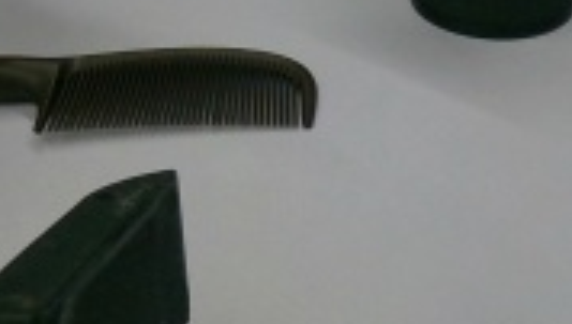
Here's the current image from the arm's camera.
What margin of depth does pixel x=159, y=162 have over pixel x=114, y=251? (Unit: cm) Round it. Answer in JSON.
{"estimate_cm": 19}
Does the camera see pixel x=175, y=274 from a shorter distance than pixel x=220, y=20? Answer in JSON.
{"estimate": true}
Which is closer to the camera if you compare pixel x=322, y=158 and pixel x=496, y=322? Answer in JSON.
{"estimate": "pixel x=496, y=322"}
What's the z-distance of pixel x=316, y=94 from the camera? (Unit: cm) Round it. Answer in JSON.
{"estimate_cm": 29}
